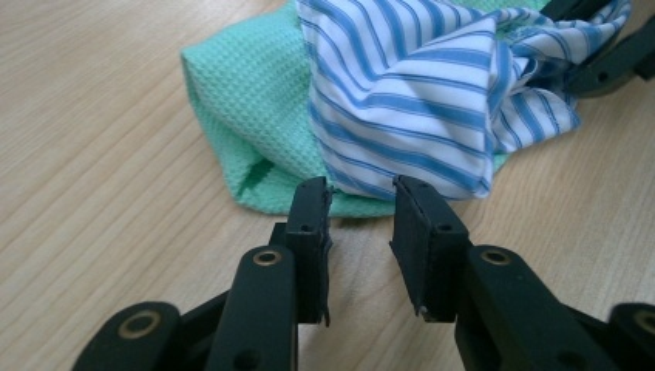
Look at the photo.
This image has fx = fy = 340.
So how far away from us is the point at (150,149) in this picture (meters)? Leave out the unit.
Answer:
0.144
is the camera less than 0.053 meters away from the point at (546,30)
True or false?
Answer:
false
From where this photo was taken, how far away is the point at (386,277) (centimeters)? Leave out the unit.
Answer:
11.7
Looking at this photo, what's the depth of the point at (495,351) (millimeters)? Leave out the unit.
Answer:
61
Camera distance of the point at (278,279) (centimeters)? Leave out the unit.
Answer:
6.4
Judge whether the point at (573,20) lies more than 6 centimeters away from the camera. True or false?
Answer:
true
